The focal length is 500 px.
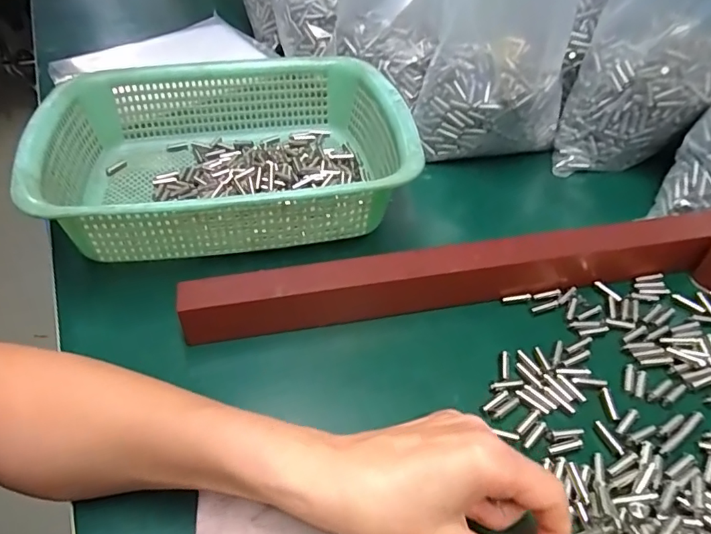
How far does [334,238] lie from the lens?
0.409m

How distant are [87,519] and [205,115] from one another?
383mm

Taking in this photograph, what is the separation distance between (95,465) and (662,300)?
379 millimetres

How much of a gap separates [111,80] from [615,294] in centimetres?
47.0

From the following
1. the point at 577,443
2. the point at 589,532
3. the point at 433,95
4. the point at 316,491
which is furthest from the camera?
the point at 433,95

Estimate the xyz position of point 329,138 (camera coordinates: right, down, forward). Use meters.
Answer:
(-0.028, -0.134, 0.522)

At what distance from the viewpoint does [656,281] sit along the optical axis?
0.386 m

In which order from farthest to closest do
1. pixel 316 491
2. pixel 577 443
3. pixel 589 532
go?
pixel 577 443 > pixel 589 532 > pixel 316 491

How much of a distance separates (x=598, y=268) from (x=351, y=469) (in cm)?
26.1

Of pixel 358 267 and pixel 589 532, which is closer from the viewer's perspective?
pixel 589 532

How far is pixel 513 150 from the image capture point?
19.61 inches

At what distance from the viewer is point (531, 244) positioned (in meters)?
0.362

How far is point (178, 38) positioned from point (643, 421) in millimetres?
654

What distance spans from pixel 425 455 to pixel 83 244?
279 mm

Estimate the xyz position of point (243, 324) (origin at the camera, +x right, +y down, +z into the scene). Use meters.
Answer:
(-0.077, 0.039, 0.337)

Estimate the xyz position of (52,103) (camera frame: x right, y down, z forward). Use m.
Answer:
(-0.257, -0.139, 0.407)

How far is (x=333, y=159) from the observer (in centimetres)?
48.1

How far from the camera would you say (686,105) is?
17.14 inches

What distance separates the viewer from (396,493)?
0.707 ft

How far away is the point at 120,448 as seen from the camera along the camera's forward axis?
233 millimetres

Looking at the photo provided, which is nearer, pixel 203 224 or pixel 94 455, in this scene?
pixel 94 455

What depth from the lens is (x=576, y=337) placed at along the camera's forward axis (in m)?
0.351
